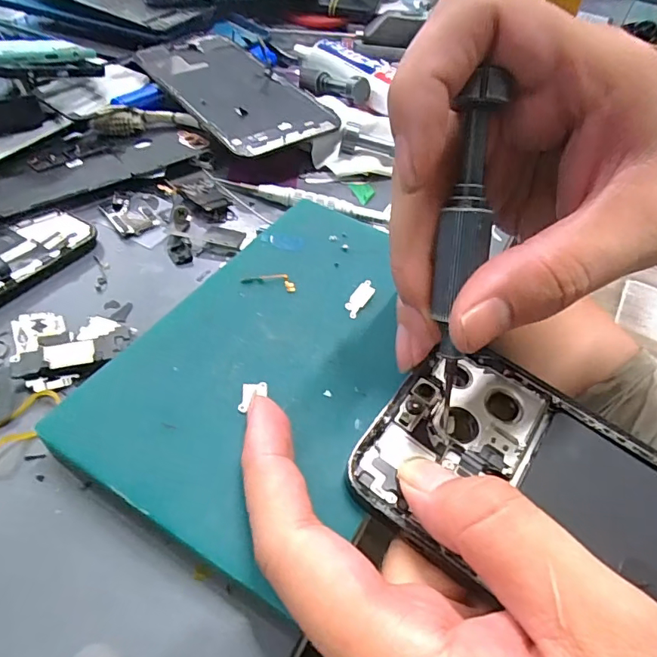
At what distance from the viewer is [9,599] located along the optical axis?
0.480ft

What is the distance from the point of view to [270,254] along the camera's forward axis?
9.01 inches

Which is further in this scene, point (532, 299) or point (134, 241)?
point (134, 241)

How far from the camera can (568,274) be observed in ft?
0.46

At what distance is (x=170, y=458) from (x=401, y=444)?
76mm

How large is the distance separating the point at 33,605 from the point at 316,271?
0.16 m

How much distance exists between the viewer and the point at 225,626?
147 millimetres

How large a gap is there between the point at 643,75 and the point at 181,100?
26.2cm

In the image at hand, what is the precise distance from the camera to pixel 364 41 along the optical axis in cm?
41.0

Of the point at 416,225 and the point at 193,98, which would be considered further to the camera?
the point at 193,98

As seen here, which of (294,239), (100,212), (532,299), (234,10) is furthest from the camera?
(234,10)

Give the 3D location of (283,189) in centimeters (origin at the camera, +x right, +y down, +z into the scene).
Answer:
(-2.5, -7.7, 27.9)

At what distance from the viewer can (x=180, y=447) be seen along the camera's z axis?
0.544ft

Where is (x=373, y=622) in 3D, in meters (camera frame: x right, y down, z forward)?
(0.010, 0.065, 0.110)

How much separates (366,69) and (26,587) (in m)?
0.35

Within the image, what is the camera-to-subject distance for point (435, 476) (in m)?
0.15

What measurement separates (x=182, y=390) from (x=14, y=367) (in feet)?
0.23

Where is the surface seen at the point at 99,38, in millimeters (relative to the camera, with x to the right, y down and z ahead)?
(-175, -221, 381)

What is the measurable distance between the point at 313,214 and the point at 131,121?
143 mm

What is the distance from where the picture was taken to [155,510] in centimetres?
15.2

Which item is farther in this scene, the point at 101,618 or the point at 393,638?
the point at 101,618

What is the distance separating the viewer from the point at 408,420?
171mm

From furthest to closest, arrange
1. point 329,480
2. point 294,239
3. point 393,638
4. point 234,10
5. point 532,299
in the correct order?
point 234,10 → point 294,239 → point 329,480 → point 532,299 → point 393,638
